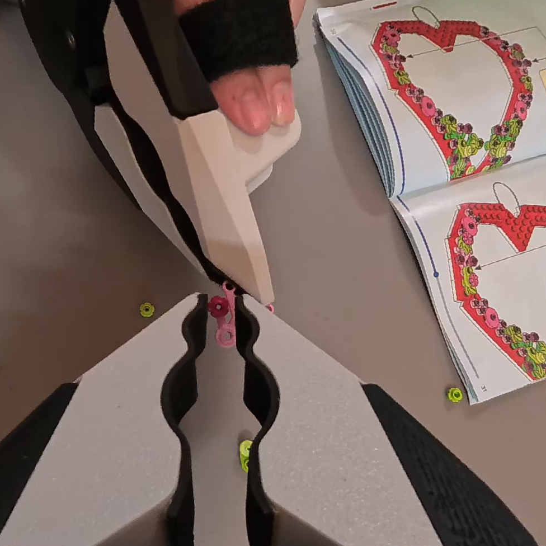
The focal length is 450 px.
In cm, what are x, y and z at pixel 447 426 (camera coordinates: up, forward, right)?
(-8.5, 24.6, 9.2)

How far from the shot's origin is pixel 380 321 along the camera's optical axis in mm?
257

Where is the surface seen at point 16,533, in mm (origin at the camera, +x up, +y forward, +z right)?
(-38, 57, -38)

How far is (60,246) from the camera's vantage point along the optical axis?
0.23 m

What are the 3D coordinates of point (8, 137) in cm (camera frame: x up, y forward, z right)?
(7.2, 24.7, -14.8)

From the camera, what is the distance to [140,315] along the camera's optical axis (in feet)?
0.76

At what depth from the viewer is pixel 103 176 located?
0.822 ft

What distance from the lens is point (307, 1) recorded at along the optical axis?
311 millimetres

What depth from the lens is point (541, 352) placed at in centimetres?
26.7

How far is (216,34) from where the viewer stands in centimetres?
15.2

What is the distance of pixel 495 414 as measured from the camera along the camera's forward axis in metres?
0.25

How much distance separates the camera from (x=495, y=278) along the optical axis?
273 millimetres
